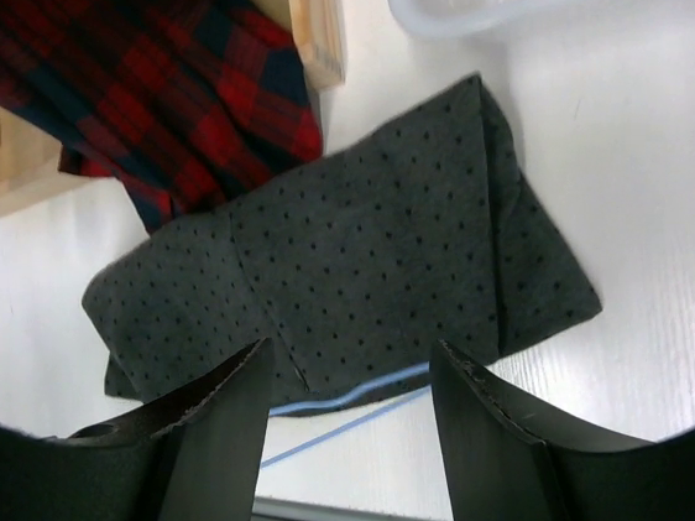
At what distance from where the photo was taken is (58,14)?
327 mm

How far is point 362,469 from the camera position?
1.447 ft

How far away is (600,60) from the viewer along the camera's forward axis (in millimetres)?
334

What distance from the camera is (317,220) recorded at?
0.401 metres

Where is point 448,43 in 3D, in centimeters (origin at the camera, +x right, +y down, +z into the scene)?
(8.1, -17.4, 38.6)

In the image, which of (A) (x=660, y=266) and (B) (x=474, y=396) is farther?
(A) (x=660, y=266)

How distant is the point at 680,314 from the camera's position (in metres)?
0.319

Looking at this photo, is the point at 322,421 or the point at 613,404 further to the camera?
the point at 322,421

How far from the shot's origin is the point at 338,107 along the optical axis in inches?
16.93

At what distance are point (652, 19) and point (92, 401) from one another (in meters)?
0.701

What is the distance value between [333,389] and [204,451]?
13.01 inches

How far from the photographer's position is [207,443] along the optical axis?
9.0cm

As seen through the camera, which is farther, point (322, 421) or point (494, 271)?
point (322, 421)

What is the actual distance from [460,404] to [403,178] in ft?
0.900

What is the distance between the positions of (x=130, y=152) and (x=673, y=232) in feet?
1.328

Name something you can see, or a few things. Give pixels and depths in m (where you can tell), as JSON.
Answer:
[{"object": "skirt", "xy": [361, 261], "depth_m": 0.397}, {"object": "blue wire", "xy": [349, 399]}]

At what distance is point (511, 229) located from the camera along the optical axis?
343 millimetres

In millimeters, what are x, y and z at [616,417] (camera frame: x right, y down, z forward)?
(193, 112, 340)
